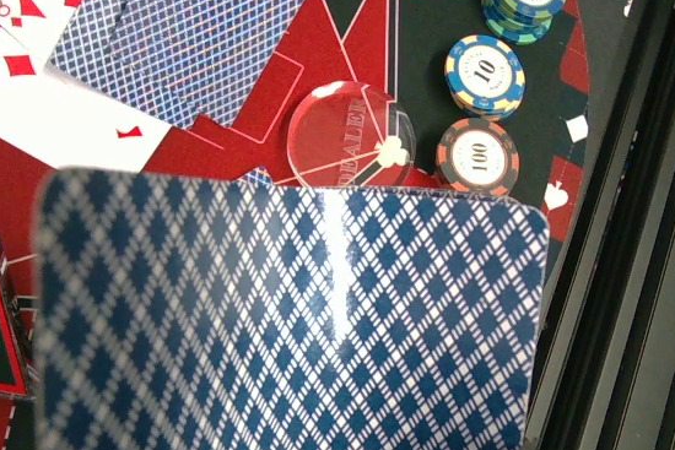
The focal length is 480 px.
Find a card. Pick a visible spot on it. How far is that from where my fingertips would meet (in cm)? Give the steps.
Where the fingertips would meet: at (356, 411), depth ≈ 9.6 cm
Card: at (49, 115), depth ≈ 20.7 cm
Ahead = object depth - fingertip depth = 20.7 - 9.6 = 11.1 cm
Right of the fingertips ≈ -13.3 cm
Down from the fingertips ≈ -9.0 cm
Straight-line distance = √(ahead² + right² + down²) = √(11.1² + (-13.3)² + (-9.0)²) = 19.5 cm
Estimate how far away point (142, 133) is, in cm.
21.3
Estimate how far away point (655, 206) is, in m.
0.259
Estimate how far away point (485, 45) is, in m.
0.238
